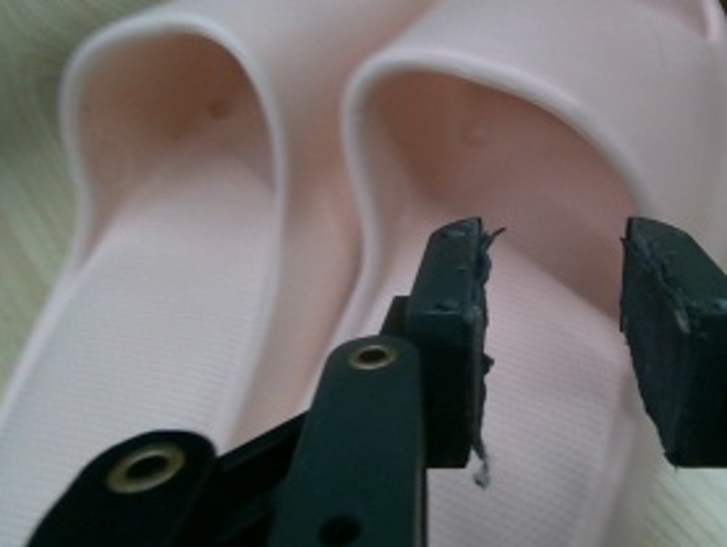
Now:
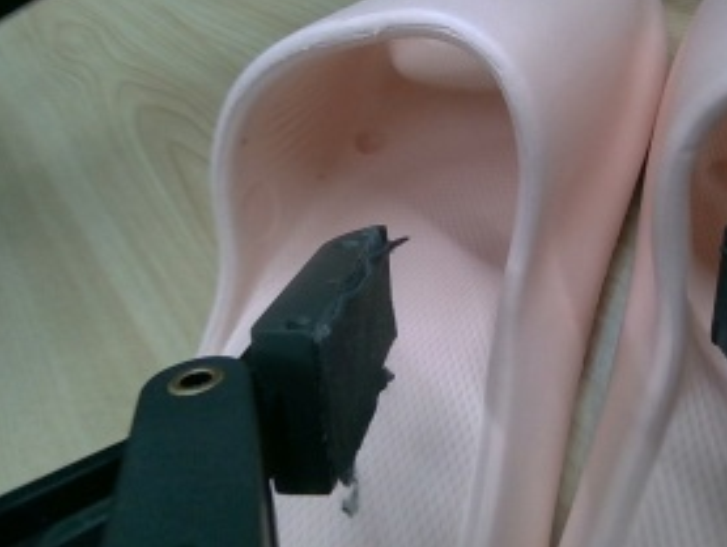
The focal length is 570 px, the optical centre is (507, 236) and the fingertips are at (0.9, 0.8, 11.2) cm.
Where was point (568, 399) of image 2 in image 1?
[338, 298]
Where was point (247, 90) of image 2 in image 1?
[80, 68]
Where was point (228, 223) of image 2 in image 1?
[82, 173]
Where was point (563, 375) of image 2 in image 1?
[333, 282]
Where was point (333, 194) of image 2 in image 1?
[185, 151]
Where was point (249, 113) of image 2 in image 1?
[86, 87]
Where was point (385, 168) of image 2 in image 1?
[231, 131]
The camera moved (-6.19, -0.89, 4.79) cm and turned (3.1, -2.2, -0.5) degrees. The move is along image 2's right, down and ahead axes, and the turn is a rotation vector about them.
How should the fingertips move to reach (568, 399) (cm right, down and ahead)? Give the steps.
Match in image 1: (338, 298)
Lens distortion: small
Corrected for the turn = (338, 298) rotated by (-3.1, 2.2, 0.5) degrees = (360, 327)
Parallax in x = 360 − 568 = -208 px
Pixels from centre = 360 − 507 = -147 px
Depth = (focal length × move right − pixels from centre × move ahead) ÷ parallax = (570 × (-6.19) − (-147) × 4.79) ÷ (-208) = (-3528.3 − (-704.13)) ÷ (-208) = -2824.17 ÷ (-208) = 13.6 cm
Right of the camera = (x − centre x) × depth ÷ focal length = (568 − 507) × 13.6 ÷ 570 = 1.5 cm
Down from the camera = (y − centre y) × depth ÷ focal length = (399 − 236) × 13.6 ÷ 570 = 3.9 cm
From the fingertips = (right, down, depth) − fingertips = (1.5, 3.9, 13.6) − (0.9, 0.8, 11.2) = (0.6, 3.1, 2.4) cm
Is that point where the fingertips would close? no
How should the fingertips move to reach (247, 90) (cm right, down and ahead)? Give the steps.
Match in image 1: (80, 68)
Lens distortion: small
Corrected for the turn = (80, 68) rotated by (-3.1, 2.2, 0.5) degrees = (120, 102)
Parallax in x = 120 − 247 = -127 px
Pixels from centre = 120 − 507 = -387 px
Depth = (focal length × move right − pixels from centre × move ahead) ÷ parallax = (570 × (-6.19) − (-387) × 4.79) ÷ (-127) = (-3528.3 − (-1853.73)) ÷ (-127) = -1674.57 ÷ (-127) = 13.2 cm
Right of the camera = (x − centre x) × depth ÷ focal length = (247 − 507) × 13.2 ÷ 570 = -6.0 cm
Down from the camera = (y − centre y) × depth ÷ focal length = (90 − 236) × 13.2 ÷ 570 = -3.4 cm
From the fingertips = (right, down, depth) − fingertips = (-6.0, -3.4, 13.2) − (0.9, 0.8, 11.2) = (-6.9, -4.2, 2.0) cm
Is that point where the fingertips would close? no
